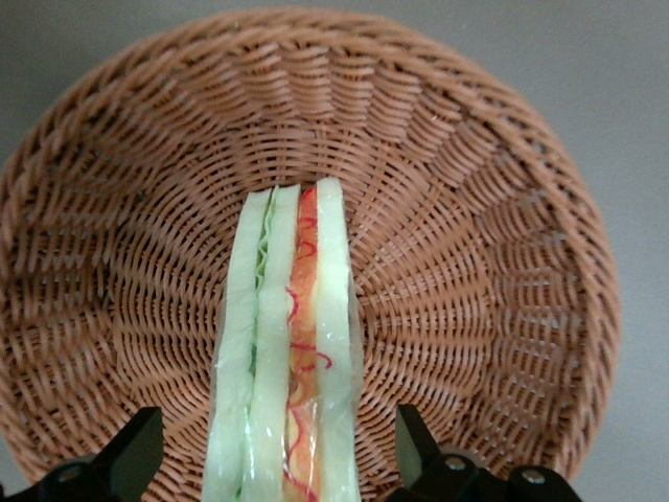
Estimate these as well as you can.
<question>Give me the depth of the basket at pixel (x=481, y=231). Use cm.</question>
<answer>21.0 centimetres</answer>
